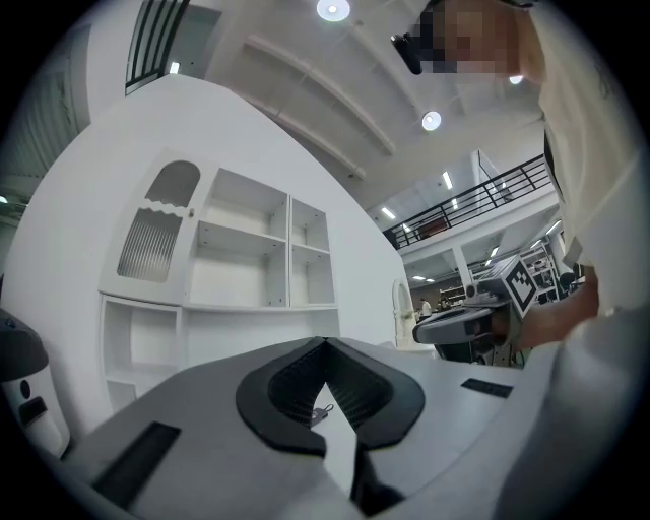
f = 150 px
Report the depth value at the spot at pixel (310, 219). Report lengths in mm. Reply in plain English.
Along the camera's viewing axis, the spot at pixel (310, 219) is 1092mm out.

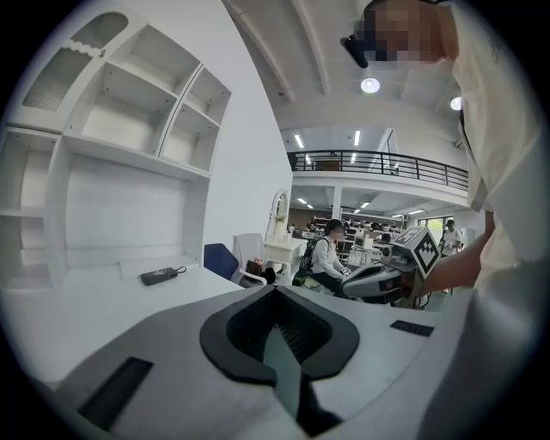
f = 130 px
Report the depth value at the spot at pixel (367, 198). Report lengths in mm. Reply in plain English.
Along the camera's viewing axis, the spot at pixel (367, 198) is 4548mm out.

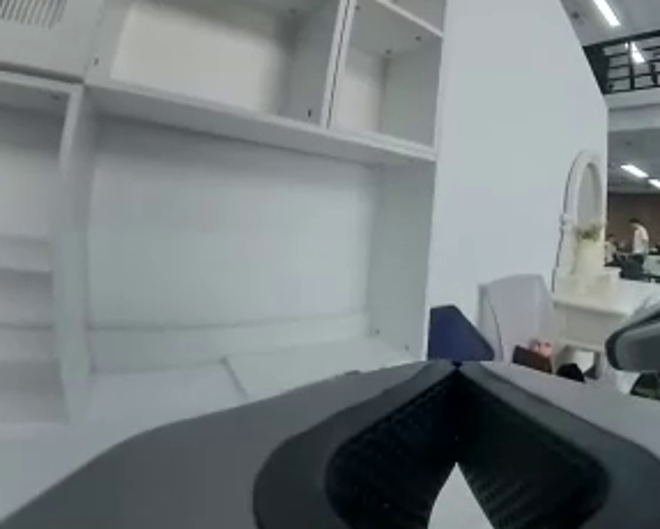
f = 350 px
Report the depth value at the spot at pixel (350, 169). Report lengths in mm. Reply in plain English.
Along the camera's viewing axis, the spot at pixel (350, 169) is 954mm out.

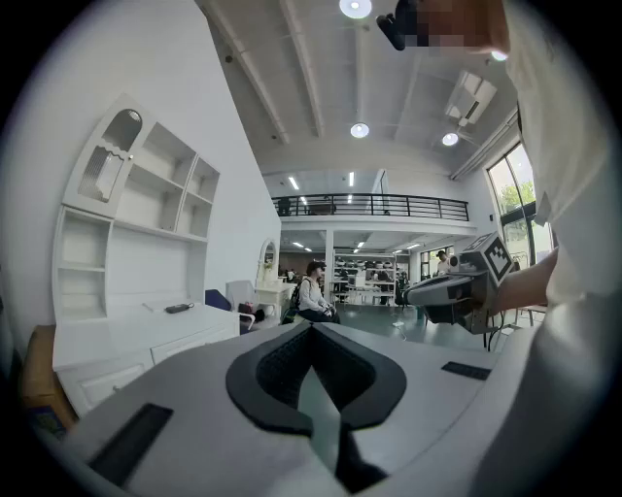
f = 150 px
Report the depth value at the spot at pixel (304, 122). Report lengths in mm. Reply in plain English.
Along the camera's viewing axis, the spot at pixel (304, 122) is 4245mm out.

